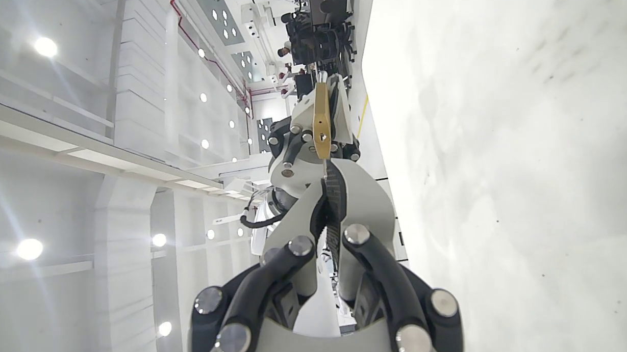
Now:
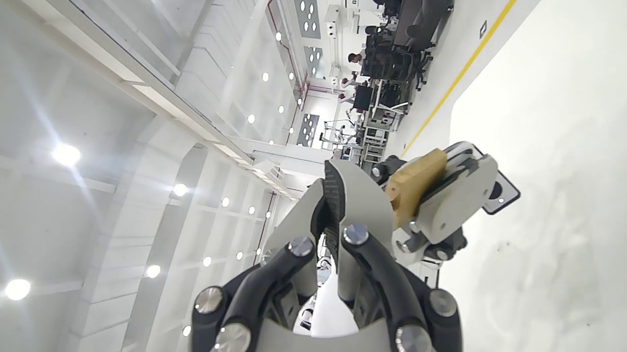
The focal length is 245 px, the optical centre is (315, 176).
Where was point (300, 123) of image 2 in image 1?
[256, 131]
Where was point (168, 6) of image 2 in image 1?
[75, 60]
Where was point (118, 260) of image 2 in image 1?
[124, 331]
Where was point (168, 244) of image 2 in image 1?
[168, 296]
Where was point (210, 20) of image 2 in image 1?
[124, 60]
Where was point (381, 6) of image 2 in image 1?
out of view
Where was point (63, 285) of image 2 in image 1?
out of view
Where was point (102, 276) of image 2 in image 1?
out of view
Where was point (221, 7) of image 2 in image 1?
[131, 44]
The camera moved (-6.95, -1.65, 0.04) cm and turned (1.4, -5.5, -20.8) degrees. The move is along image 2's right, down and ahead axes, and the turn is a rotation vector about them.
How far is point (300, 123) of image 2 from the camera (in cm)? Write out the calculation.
Same point in image 1: (256, 131)
Lens distortion: small
Corrected for the turn = (256, 131) rotated by (-1.4, 5.5, 20.8) degrees = (298, 124)
Parallax in x = 298 − 300 = -2 px, too small to triangulate
Depth by eye ≈ 690.5 cm
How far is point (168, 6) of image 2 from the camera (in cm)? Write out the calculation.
Same point in image 1: (75, 60)
Lens distortion: too large to triangulate
Depth by eye ≈ 319.3 cm
